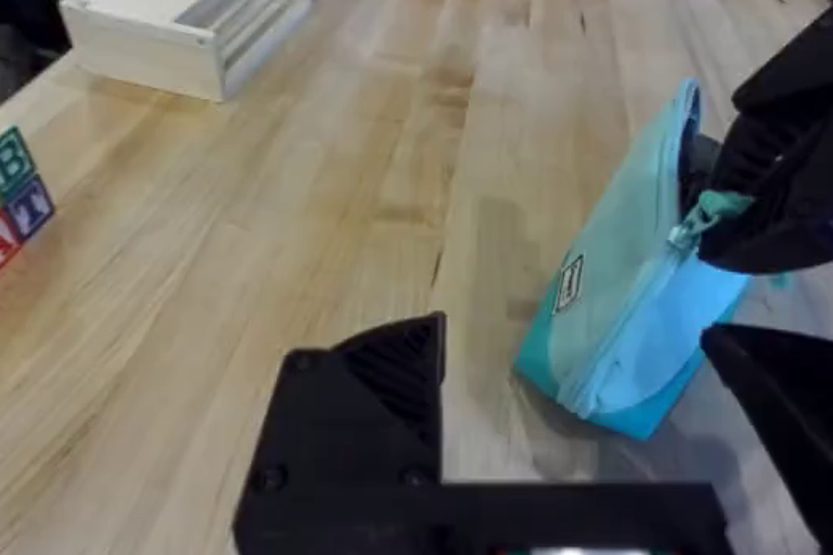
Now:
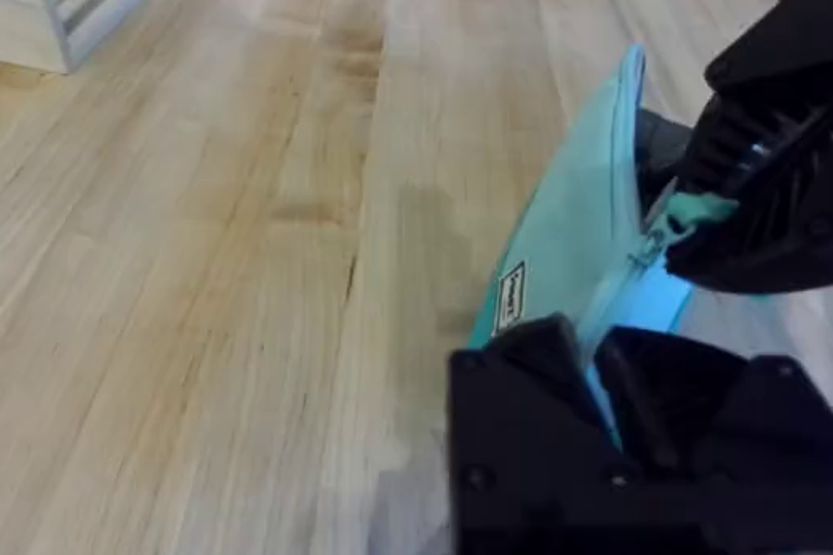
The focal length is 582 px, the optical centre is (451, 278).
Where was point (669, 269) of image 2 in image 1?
[700, 255]
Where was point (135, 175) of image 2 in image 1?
[270, 181]
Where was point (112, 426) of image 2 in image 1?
[250, 363]
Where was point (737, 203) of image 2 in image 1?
[755, 199]
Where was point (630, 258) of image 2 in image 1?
[668, 244]
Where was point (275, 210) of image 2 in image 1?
[378, 212]
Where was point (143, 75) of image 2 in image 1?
[278, 105]
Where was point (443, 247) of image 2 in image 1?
[516, 248]
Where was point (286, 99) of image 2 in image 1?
[390, 125]
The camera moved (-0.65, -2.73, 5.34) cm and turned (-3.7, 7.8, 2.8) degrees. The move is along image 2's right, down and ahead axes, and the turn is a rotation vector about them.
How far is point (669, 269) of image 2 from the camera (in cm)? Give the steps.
In image 1: (700, 255)
Lens distortion: small
Corrected for the turn = (700, 255) rotated by (3.7, -7.8, -2.8) degrees = (610, 209)
Shift in y = 209 - 269 = -60 px
Pixels from centre = 209 - 278 = -69 px
Depth = (focal length * move down - pixels from centre * move ahead) / shift = (582 * (-2.73) - (-69) * 5.34) / (-60) = (-1588.86 - (-368.46)) / (-60) = -1220.4 / (-60) = 20.3 cm
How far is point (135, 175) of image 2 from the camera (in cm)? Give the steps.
In image 1: (270, 181)
Lens distortion: small
Corrected for the turn = (270, 181) rotated by (3.7, -7.8, -2.8) degrees = (170, 147)
Shift in x = 170 - 135 = 35 px
Pixels from centre = 170 - 451 = -281 px
Depth = (focal length * move right - pixels from centre * move ahead) / shift = (582 * (-0.65) - (-281) * 5.34) / 35 = (-378.3 - (-1500.54)) / 35 = 1122.24 / 35 = 32.1 cm
